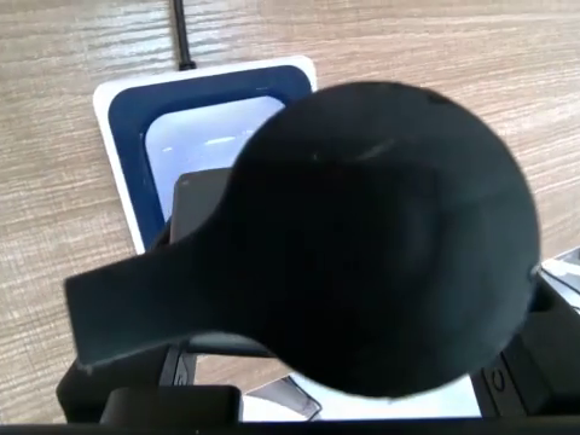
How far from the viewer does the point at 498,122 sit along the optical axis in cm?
29.6

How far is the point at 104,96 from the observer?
151mm

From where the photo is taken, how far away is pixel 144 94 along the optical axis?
155mm

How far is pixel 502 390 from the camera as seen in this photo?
0.268 feet
